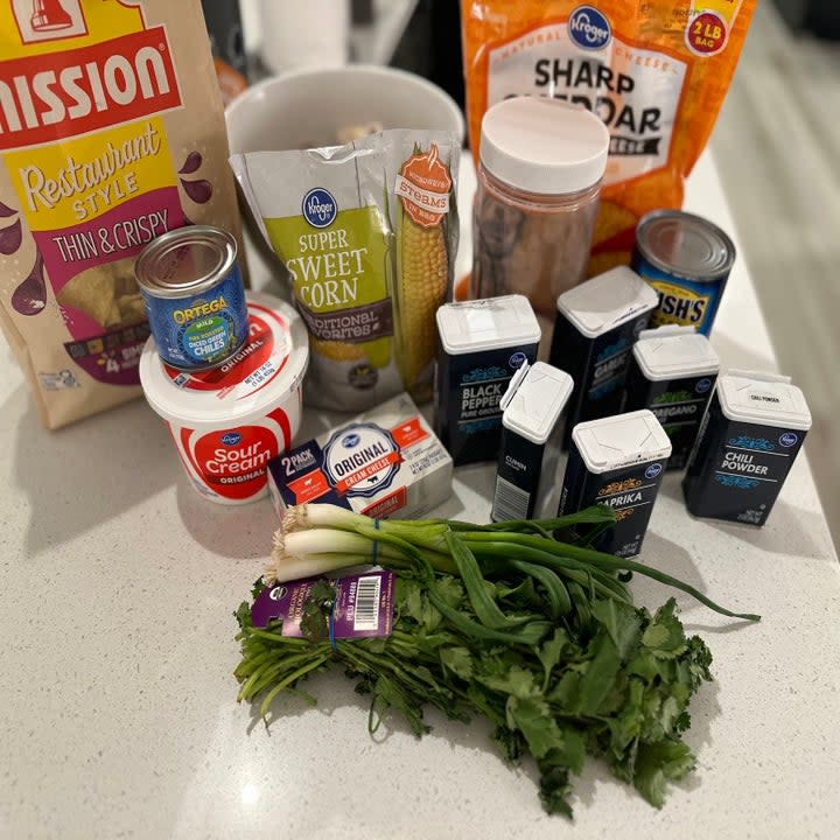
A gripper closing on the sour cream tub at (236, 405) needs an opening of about 114 mm.
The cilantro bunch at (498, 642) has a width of 124 mm.
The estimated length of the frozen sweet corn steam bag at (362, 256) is 178 mm.
